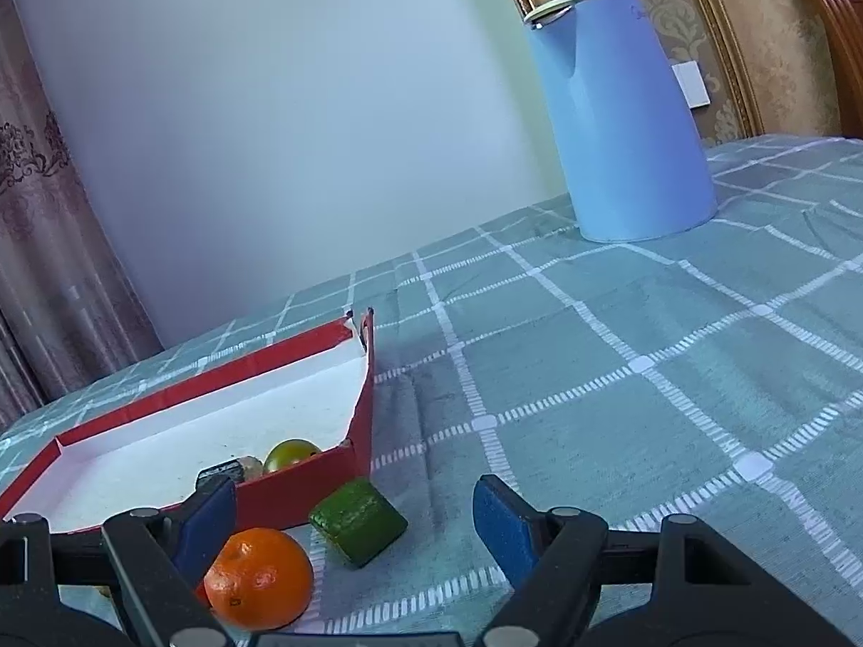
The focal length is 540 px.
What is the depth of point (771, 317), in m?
0.229
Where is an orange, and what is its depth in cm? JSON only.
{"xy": [260, 581], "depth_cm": 18.3}
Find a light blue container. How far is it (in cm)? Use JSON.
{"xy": [632, 157], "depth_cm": 39.4}
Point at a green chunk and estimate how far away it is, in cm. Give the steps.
Pixel: (355, 517)
Edge pixels: (331, 494), (385, 547)
Size in the image = √((385 − 331)² + (547 − 494)²) = 76 px
Real size ≈ 3.1 cm
Distance = focal length × real size ÷ size in the image = 540 × 3.1 ÷ 76 = 22.0 cm
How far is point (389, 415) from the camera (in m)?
0.318
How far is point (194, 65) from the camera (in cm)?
112.4
